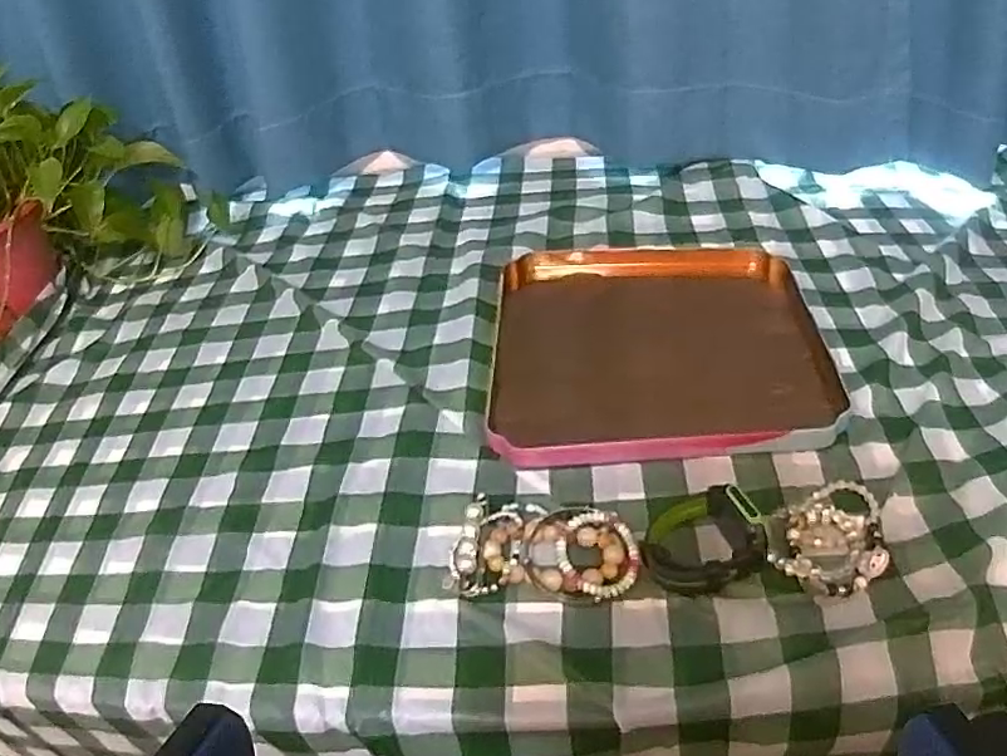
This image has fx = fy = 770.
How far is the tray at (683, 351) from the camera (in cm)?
60.8
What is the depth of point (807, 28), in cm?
65.2
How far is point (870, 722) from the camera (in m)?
0.382
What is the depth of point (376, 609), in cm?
43.3
